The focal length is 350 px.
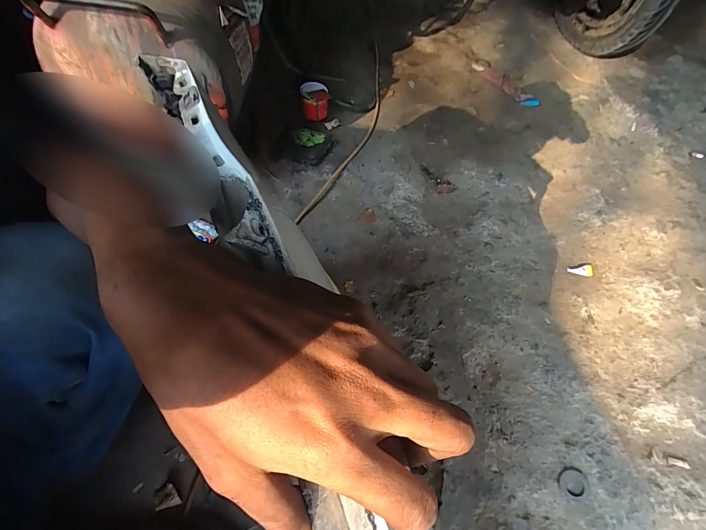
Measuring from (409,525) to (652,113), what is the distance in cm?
137.2

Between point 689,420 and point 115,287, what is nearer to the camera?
point 115,287

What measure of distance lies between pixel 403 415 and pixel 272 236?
11.1 centimetres

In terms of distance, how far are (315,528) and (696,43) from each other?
1.815m

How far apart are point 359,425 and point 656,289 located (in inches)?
34.84

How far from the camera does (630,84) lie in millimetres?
1125

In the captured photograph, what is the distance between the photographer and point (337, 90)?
1.087 meters

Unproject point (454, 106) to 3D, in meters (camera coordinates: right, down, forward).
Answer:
(0.300, -0.470, 1.065)

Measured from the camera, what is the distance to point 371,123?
1.001m

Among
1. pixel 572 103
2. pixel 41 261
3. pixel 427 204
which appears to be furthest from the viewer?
pixel 572 103

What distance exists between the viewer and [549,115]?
1.047 m

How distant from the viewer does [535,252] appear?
810mm

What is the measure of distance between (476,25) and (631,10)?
0.474 metres

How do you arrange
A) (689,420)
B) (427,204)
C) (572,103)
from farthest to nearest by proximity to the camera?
1. (572,103)
2. (427,204)
3. (689,420)

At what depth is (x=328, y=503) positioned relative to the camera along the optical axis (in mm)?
168

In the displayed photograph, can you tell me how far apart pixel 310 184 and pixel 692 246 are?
89.2 cm

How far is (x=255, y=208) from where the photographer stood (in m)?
0.193

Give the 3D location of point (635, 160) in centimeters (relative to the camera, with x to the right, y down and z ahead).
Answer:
(75.2, -27.8, 95.8)

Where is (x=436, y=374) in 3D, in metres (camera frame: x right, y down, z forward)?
(0.148, 0.193, 0.622)

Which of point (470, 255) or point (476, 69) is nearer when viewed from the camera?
point (470, 255)

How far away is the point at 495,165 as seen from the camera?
3.087 feet

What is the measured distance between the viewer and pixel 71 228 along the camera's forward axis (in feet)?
0.777

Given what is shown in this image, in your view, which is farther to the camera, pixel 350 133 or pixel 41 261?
pixel 350 133
